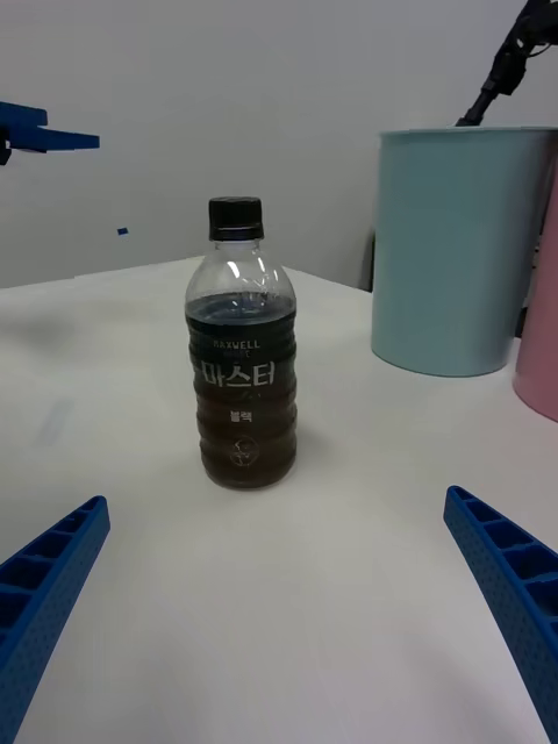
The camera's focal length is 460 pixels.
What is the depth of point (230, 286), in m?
0.26
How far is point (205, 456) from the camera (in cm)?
31.2
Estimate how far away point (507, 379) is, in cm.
44.8
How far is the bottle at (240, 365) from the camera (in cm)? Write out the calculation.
Actual span ≈ 18.1 cm
Edge pixels: (239, 197), (242, 488)
Apparent span = √((242 - 239)² + (488 - 197)²) = 291 px
Depth = focal length · actual span / apparent span = 460 · 18.1 / 291 = 28.6 cm
